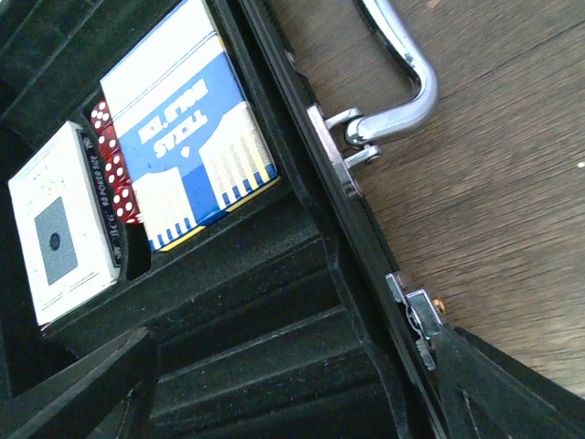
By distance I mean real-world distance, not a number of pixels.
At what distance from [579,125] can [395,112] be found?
5.5 cm

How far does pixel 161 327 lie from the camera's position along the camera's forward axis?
0.172 meters

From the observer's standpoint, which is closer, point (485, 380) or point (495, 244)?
point (485, 380)

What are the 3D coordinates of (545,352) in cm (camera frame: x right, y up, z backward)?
(7.8, -4.1, -10.9)

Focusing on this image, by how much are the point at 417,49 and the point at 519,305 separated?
9.1 cm

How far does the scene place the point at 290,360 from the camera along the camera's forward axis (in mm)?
140

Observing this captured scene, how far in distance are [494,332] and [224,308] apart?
104mm

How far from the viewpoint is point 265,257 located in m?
0.144

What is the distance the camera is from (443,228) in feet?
0.406

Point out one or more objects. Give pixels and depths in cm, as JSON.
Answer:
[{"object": "white deck", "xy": [64, 224], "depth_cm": 17.9}, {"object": "silver latch", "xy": [420, 315], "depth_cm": 9.5}, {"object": "blue-and-white card deck", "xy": [187, 128], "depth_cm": 14.2}, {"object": "silver handle", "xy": [424, 77], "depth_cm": 11.8}]

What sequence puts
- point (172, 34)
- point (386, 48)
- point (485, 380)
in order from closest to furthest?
point (485, 380) < point (386, 48) < point (172, 34)

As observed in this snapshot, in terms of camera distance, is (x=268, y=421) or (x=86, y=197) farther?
(x=86, y=197)

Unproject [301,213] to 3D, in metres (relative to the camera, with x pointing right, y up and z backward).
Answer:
(0.004, 0.002, -0.133)

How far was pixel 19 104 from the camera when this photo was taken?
0.726ft

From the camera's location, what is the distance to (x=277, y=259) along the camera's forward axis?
143 millimetres

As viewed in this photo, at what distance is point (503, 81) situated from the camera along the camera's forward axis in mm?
118

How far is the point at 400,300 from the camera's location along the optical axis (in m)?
0.096

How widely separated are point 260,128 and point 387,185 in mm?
51
